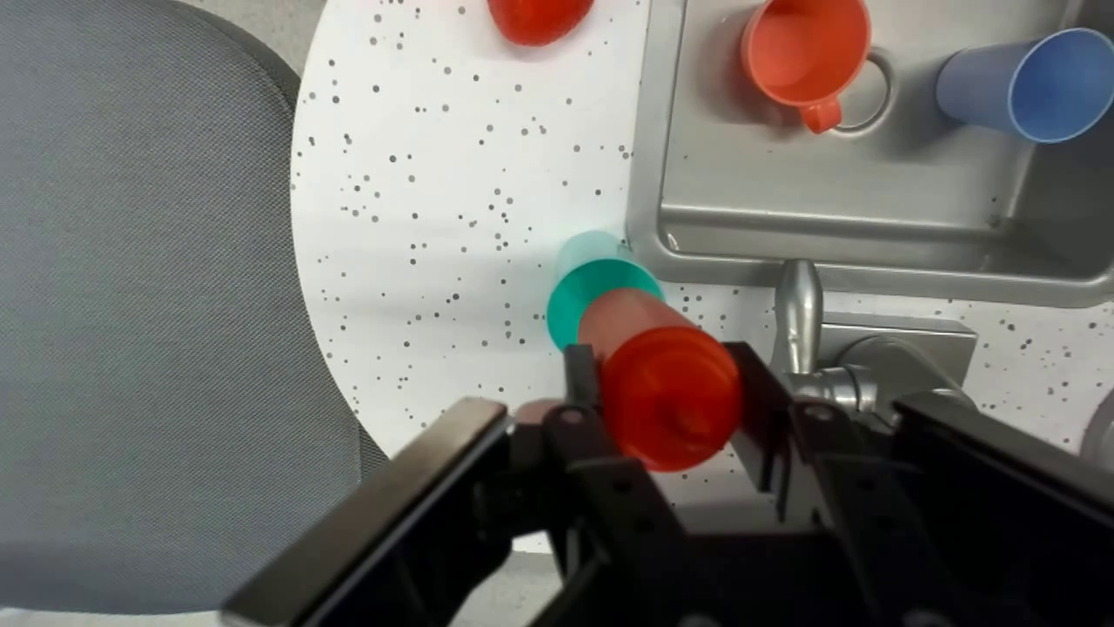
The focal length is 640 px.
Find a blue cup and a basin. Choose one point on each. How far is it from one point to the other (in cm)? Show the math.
Blue cup: pixel (1030, 90), depth ≈ 30.4 cm
Basin: pixel (929, 207), depth ≈ 36.5 cm
Offset across the image ≈ 4.7 cm
Depth offset = 36.5 − 30.4 = 6.1 cm
Distance = √(offset across the image² + depth offset²) = √(4.7² + 6.1²) = 7.7 cm
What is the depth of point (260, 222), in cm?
40.2
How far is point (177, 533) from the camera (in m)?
0.491
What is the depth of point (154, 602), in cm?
51.7
